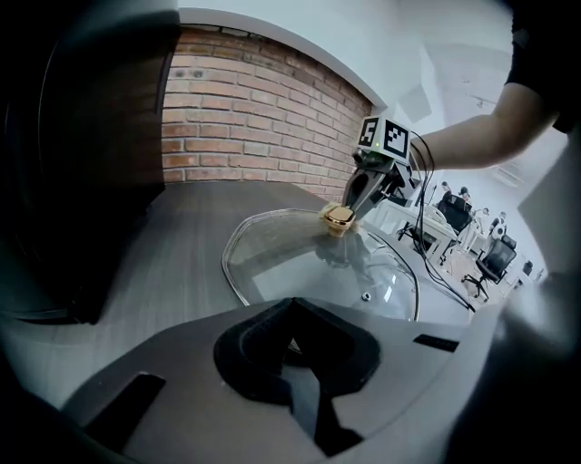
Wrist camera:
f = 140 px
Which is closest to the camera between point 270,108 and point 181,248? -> Point 181,248.
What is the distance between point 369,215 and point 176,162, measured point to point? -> 1214 mm.
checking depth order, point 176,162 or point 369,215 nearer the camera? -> Point 176,162.
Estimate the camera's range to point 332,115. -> 638 mm.
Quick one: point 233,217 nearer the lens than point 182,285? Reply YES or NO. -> NO.
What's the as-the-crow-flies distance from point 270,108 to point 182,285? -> 710 mm.
